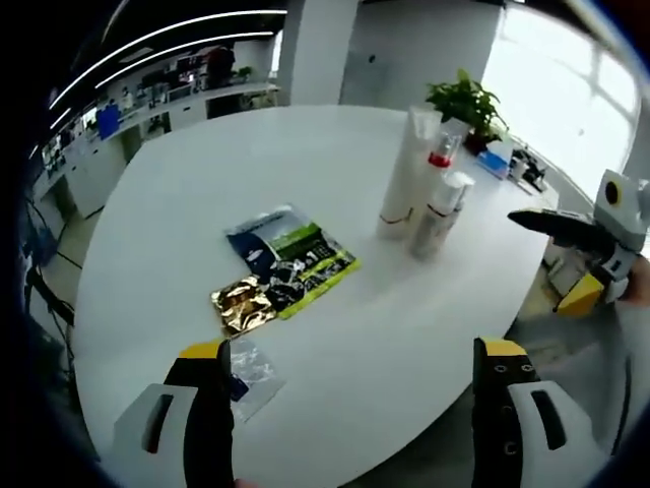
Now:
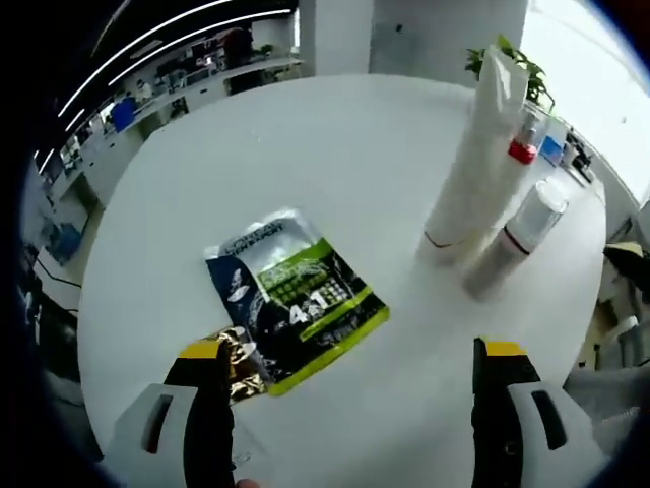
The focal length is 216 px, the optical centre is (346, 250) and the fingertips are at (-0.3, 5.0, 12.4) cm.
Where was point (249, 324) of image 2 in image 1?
[263, 273]
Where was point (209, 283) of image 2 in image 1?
[230, 249]
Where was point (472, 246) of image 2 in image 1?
[413, 223]
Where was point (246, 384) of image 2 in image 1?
[261, 314]
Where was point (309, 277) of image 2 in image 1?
[304, 244]
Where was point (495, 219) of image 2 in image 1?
[422, 201]
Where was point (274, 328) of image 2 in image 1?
[282, 274]
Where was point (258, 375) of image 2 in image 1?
[271, 306]
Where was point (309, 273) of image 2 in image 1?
[304, 241]
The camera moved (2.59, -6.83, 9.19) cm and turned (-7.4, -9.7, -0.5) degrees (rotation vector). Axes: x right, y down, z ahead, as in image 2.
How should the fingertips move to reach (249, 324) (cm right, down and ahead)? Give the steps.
Match in image 1: (263, 273)
Lens distortion: too large to triangulate
Depth ≈ 15.8 cm
Right of the camera ≈ -8.1 cm
Down from the camera ≈ 6.1 cm
Offset = (right, down, depth) - fingertips = (-8.1, 6.1, 15.8) - (-0.3, 5.0, 12.4) = (-7.8, 1.1, 3.4) cm
Would closing now pinch that exact spot? no
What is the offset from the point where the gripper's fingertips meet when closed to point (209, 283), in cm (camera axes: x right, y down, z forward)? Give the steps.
Match in image 1: (230, 249)
Lens distortion: too large to triangulate
Depth ≈ 17.8 cm
Right of the camera ≈ -13.4 cm
Down from the camera ≈ 3.1 cm
Offset = (right, down, depth) - fingertips = (-13.4, 3.1, 17.8) - (-0.3, 5.0, 12.4) = (-13.1, -1.9, 5.4) cm
Would closing now pinch that exact spot? no
